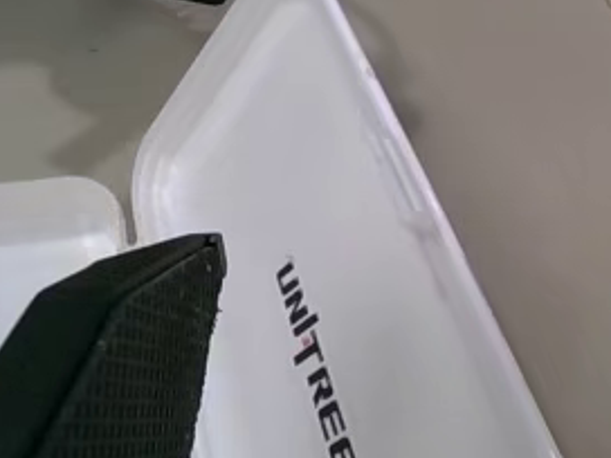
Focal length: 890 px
**Taking depth into account, what's the distance between point column 385, row 14 and point column 324, row 23 in metres?**
0.200m

**How far is point column 362, row 236 from point column 248, row 176 in metres?**
0.060m

**the camera and point column 7, row 391 less than 0.048m apart?**
no

**Quick one: depth of point column 385, row 14 in metres?**
0.412m

